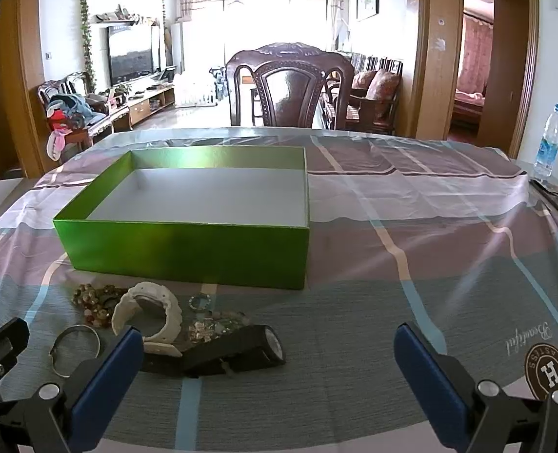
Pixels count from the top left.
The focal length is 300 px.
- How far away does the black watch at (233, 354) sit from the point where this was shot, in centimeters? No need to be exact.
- approximately 20 cm
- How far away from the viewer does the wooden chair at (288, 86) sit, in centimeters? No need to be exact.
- approximately 98 cm
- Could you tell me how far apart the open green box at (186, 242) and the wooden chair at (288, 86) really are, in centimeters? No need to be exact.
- approximately 89 cm
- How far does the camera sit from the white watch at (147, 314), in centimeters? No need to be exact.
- approximately 26 cm
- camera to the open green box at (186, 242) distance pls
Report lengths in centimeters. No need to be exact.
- approximately 27 cm
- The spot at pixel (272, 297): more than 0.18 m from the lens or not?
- yes
